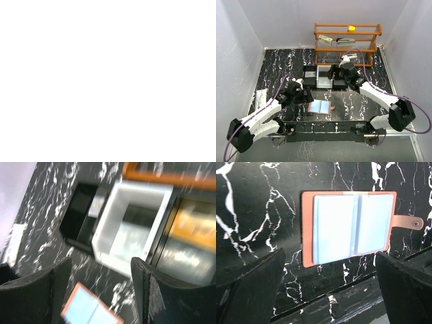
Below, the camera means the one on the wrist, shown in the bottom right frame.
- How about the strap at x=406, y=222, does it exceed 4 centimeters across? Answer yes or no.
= No.
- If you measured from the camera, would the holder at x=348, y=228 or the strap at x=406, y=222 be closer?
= holder
